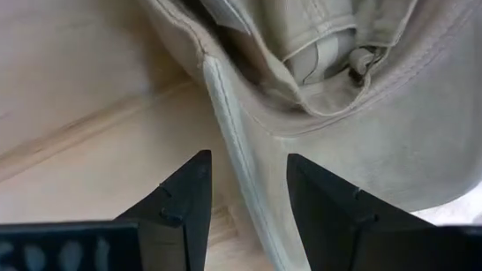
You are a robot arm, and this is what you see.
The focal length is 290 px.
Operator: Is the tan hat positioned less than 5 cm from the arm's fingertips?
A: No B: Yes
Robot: A
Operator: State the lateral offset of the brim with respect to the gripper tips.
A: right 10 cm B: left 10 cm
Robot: A
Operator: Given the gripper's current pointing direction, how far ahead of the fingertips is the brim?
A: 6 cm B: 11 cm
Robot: A
